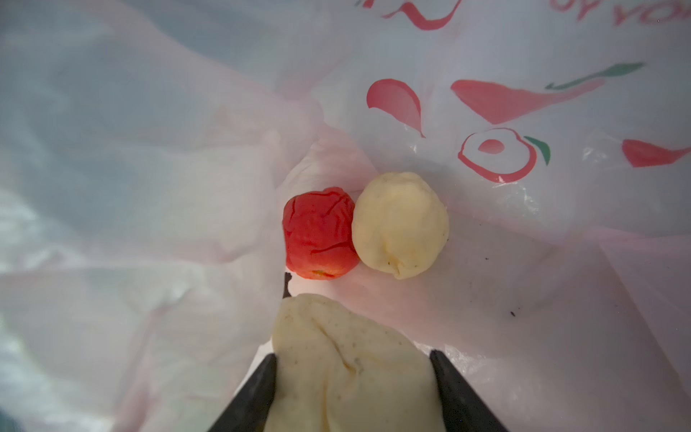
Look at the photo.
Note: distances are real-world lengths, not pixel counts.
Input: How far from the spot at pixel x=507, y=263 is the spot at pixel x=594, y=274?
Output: Approx. 51 millimeters
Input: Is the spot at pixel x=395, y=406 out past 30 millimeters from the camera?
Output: Yes
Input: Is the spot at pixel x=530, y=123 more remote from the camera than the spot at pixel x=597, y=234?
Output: Yes
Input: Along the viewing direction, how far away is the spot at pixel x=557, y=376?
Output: Approx. 156 millimeters
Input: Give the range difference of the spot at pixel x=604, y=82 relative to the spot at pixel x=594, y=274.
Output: Approx. 31 millimeters
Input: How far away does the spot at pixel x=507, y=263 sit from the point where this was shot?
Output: Approx. 183 millimeters
